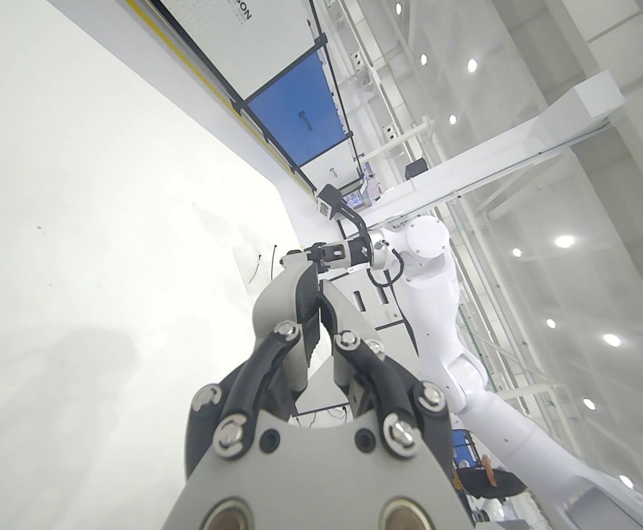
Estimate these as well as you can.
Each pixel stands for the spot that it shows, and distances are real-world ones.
A straight line from the point at (433, 193) to the point at (130, 344) would be 3.46 meters long.
Looking through the camera, the point at (130, 344) is about 0.22 meters away.
The point at (176, 73) is at a depth of 1.32 meters.
Out of the point at (510, 362) and the point at (433, 193), closest to the camera is the point at (433, 193).
The distance from the camera to the point at (384, 320) is 1.06 meters.
